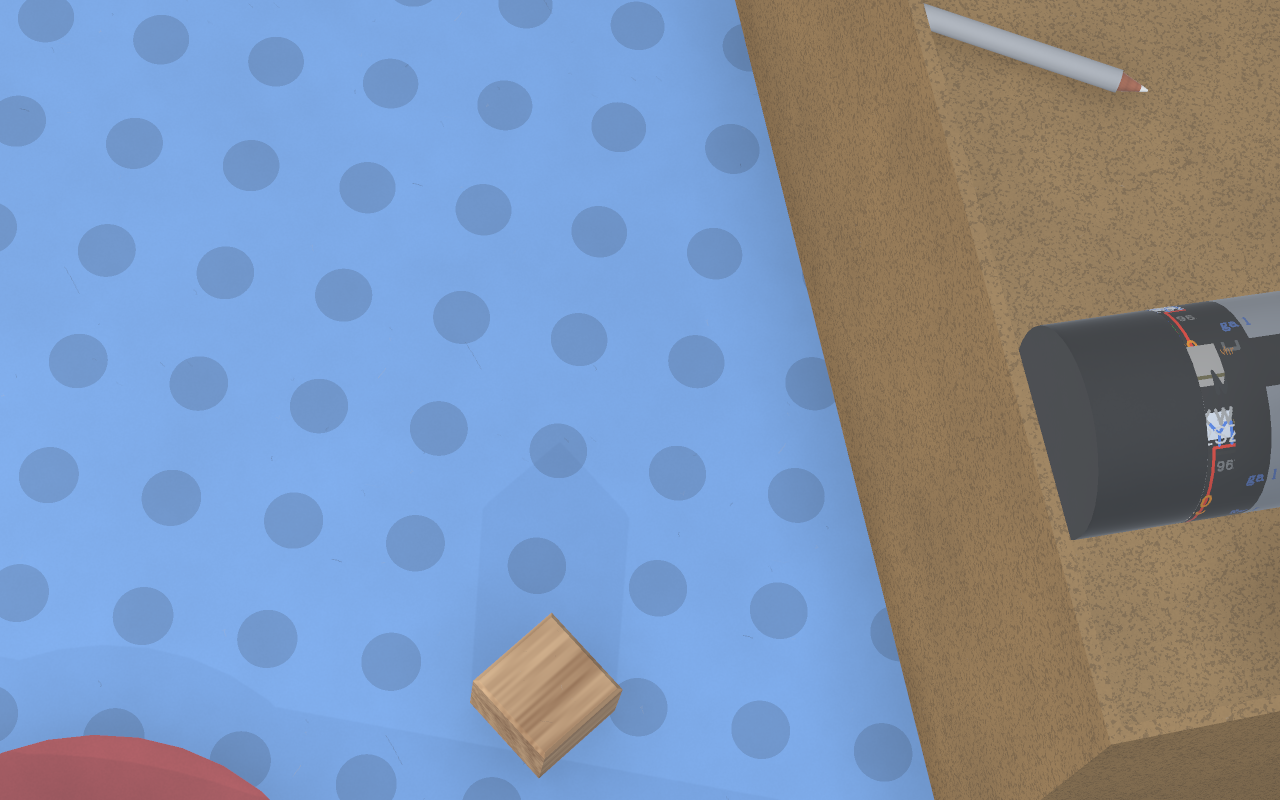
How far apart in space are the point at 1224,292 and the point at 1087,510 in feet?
0.590

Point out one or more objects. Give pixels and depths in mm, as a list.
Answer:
- cube [545,695]: 911 mm

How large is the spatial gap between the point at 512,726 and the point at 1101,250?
1.014 ft

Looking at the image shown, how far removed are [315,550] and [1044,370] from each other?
0.902 ft

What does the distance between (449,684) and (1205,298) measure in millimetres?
335

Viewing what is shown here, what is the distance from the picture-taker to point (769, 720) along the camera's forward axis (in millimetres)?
954

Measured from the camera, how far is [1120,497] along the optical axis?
879 millimetres

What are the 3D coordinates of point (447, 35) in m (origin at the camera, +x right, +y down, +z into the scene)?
(-0.077, -0.146, 1.035)

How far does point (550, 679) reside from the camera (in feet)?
2.996

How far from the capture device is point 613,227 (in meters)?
1.014

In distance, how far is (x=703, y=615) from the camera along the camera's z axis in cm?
96.5

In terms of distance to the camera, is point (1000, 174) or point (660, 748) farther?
point (1000, 174)

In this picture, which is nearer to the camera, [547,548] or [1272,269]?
[547,548]

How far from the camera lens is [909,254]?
85.7cm

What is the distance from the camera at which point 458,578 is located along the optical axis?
3.153ft

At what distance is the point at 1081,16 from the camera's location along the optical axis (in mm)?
1061

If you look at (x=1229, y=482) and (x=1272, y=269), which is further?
(x=1272, y=269)

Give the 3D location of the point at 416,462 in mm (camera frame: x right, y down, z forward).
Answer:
(-84, 23, 974)
